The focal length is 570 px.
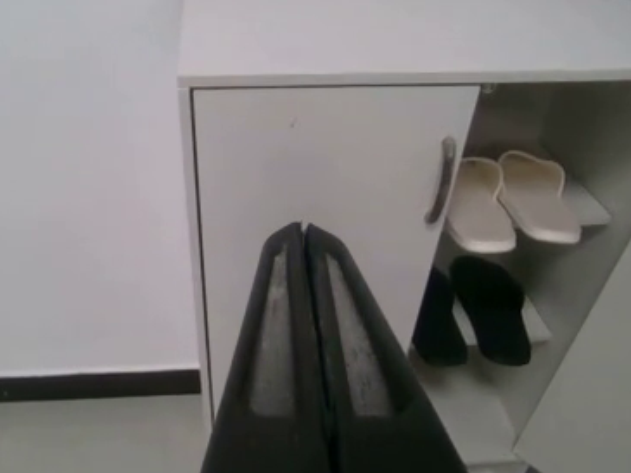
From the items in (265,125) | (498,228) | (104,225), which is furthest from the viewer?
(104,225)

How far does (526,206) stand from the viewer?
66.1cm

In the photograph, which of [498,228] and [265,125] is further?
[498,228]

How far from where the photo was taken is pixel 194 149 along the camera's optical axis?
0.452m

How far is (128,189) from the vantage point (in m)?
0.781

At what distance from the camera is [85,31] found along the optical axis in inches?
25.62

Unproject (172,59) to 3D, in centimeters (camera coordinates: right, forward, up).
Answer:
(-17.5, 68.0, 21.4)

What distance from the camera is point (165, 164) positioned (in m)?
0.768

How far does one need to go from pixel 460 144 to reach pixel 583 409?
18.11 inches

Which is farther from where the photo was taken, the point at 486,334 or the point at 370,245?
the point at 486,334

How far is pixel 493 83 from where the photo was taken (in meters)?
0.474

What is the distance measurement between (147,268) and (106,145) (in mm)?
221

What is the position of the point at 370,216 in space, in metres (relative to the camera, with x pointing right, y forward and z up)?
(0.049, 0.538, 0.018)

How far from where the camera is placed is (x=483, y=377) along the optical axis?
1001mm

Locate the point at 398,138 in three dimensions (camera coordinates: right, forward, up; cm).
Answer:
(6.8, 49.2, 8.2)

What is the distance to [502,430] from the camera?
925 millimetres

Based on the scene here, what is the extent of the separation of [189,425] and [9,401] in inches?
13.65

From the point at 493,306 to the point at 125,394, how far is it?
2.216 feet

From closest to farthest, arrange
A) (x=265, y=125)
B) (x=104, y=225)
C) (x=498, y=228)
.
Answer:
(x=265, y=125) < (x=498, y=228) < (x=104, y=225)

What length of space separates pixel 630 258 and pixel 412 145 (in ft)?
1.028

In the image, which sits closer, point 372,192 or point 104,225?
point 372,192

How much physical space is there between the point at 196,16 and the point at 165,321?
0.567m

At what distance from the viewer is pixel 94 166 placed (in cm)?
75.0
